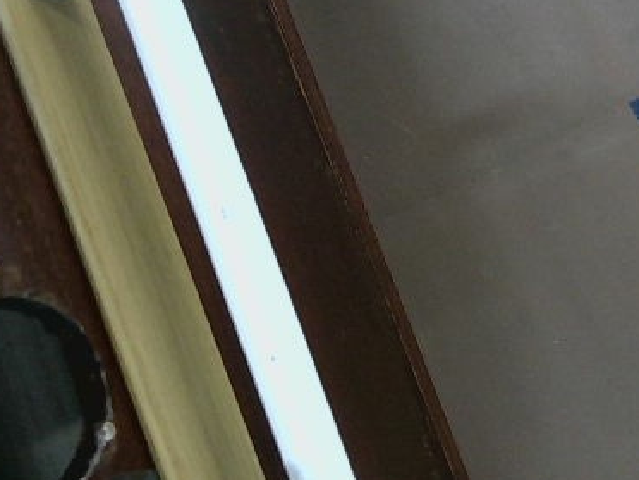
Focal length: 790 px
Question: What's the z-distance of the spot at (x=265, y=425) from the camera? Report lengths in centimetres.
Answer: 20.0 cm

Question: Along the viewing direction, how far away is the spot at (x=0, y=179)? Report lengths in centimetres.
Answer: 16.1 cm

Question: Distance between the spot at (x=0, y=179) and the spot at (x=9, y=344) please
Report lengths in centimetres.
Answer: 3.3 cm

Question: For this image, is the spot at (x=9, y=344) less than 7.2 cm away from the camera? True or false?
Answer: False

